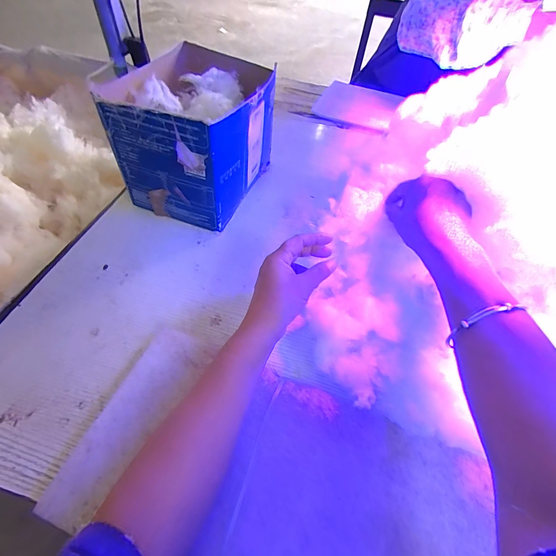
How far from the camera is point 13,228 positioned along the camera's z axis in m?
0.702

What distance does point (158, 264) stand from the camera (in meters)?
0.468

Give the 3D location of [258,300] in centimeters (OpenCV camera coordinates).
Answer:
(-2.0, 2.3, 31.3)

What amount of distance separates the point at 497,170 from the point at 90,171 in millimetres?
890

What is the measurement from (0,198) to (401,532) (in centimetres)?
93.9

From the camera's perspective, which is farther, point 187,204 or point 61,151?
point 61,151

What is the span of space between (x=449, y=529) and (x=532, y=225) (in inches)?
12.64

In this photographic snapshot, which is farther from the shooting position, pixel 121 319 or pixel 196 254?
pixel 196 254

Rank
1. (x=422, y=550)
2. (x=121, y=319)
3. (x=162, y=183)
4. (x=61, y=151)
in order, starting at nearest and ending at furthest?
(x=422, y=550) → (x=121, y=319) → (x=162, y=183) → (x=61, y=151)

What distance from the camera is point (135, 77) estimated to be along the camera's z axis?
0.458 metres

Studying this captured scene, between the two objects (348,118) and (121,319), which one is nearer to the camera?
(121,319)

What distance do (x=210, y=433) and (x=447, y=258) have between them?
262 mm

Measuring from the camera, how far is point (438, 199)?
1.016 ft

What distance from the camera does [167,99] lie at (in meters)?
0.459

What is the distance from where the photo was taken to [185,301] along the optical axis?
43.2 centimetres

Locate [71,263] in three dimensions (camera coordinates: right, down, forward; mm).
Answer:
(-303, -21, 449)

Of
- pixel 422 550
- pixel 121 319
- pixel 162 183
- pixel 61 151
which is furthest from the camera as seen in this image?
pixel 61 151

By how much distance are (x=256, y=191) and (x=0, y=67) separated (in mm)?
972

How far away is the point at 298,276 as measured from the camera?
32.7 cm

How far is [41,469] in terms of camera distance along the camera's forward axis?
29.9 centimetres

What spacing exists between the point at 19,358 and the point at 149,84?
407 millimetres

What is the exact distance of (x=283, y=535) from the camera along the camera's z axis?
27.0 cm

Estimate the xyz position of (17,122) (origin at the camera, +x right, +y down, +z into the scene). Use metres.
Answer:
(-0.714, -0.427, 0.838)
